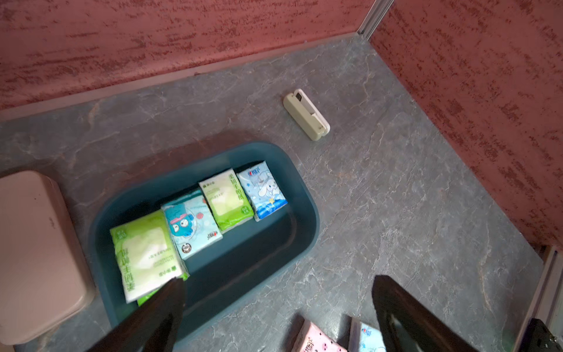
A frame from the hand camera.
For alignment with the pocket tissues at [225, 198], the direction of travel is left.
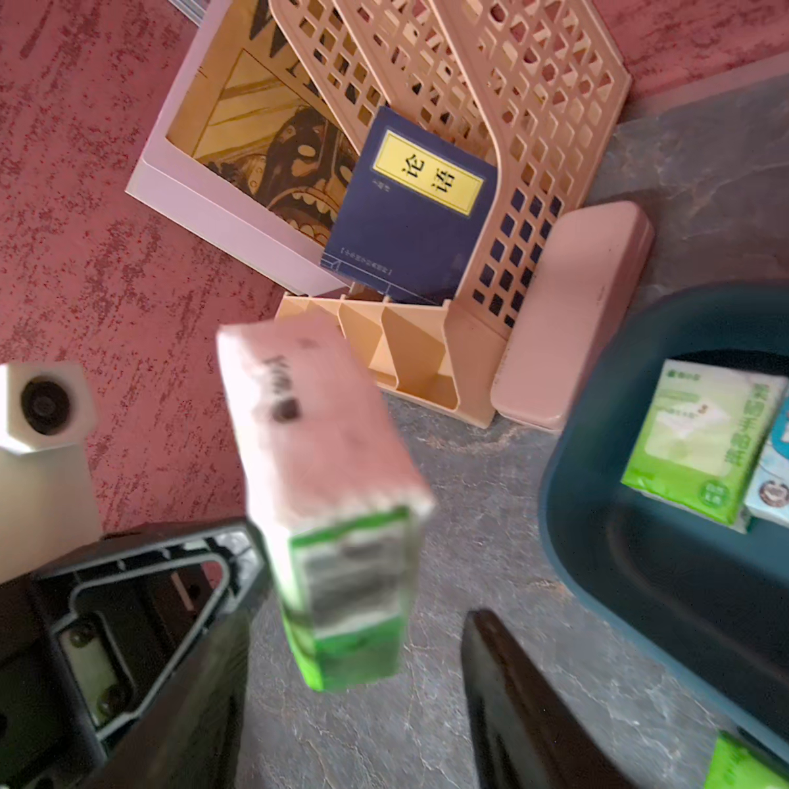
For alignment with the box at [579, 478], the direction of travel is right.
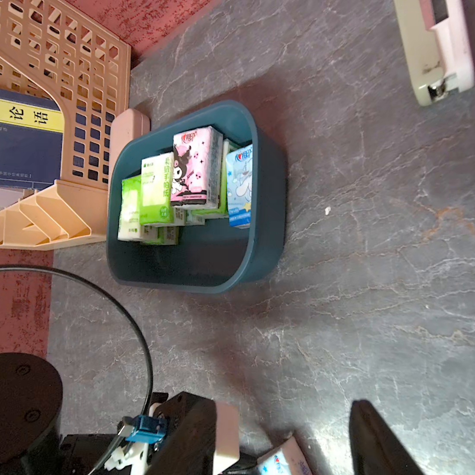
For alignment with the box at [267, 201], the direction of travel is left.
